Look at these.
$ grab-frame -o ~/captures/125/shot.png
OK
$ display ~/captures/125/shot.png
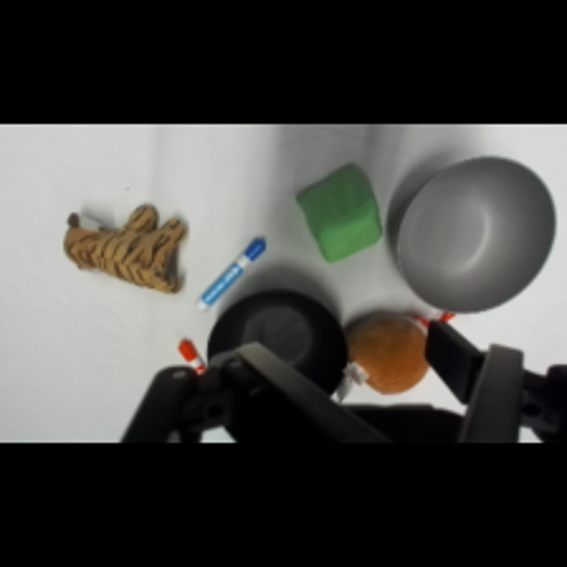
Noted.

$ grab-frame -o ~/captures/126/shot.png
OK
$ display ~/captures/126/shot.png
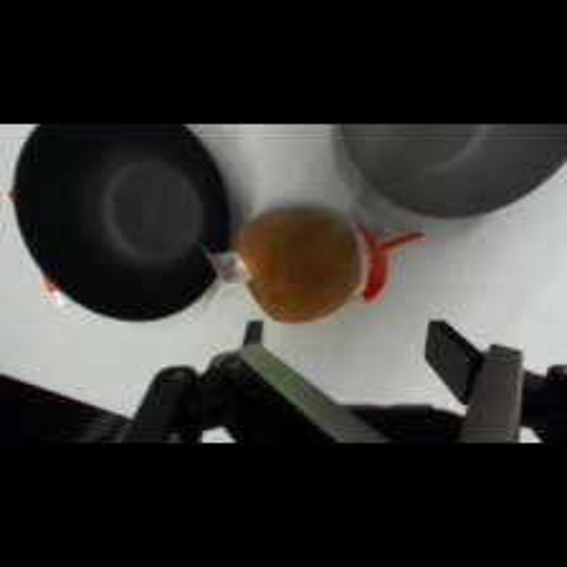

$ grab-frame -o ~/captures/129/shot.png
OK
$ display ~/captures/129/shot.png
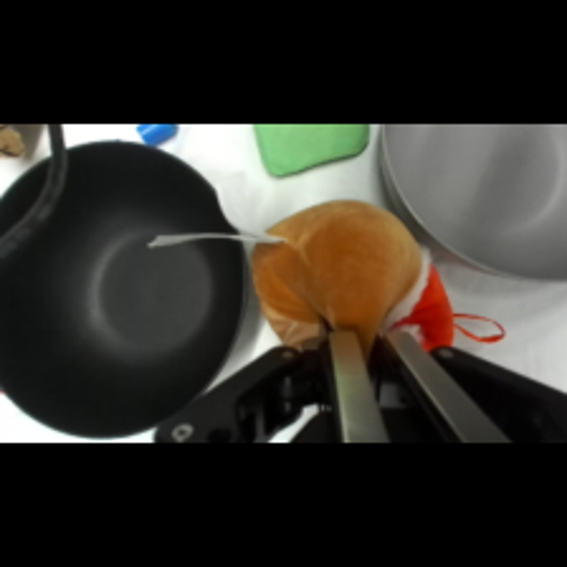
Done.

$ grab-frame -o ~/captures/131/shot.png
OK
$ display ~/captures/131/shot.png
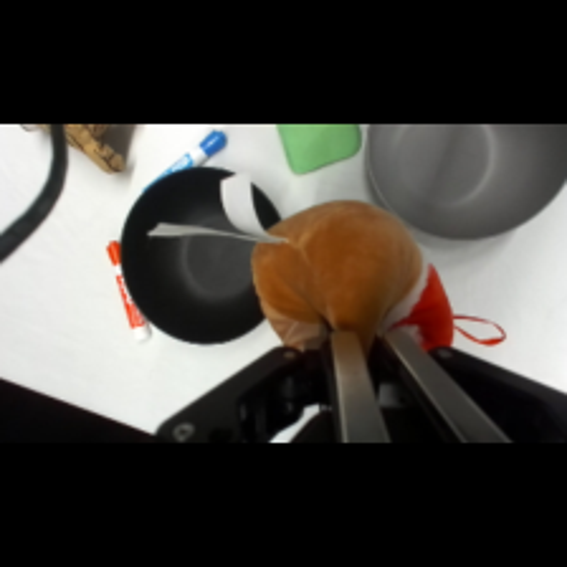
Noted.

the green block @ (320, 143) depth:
12.6 inches
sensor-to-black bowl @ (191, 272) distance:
14.5 inches
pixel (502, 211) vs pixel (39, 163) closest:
Pixel (502, 211)
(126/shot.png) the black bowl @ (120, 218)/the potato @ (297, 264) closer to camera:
The potato
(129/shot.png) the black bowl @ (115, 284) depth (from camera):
9.5 inches
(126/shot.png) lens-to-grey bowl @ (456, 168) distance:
10.3 inches
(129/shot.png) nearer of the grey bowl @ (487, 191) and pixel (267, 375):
Pixel (267, 375)
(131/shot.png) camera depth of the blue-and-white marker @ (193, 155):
13.3 inches
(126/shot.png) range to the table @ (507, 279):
11.7 inches
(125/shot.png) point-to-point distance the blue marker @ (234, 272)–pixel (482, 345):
14.7 inches
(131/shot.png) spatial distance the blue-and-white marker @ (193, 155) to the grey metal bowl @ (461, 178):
11.3 inches
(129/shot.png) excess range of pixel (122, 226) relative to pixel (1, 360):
1.6 inches
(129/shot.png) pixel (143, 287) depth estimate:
9.4 inches
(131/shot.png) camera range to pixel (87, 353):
15.8 inches
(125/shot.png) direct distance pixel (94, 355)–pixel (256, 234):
11.7 inches
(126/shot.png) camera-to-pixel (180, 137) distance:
9.4 inches
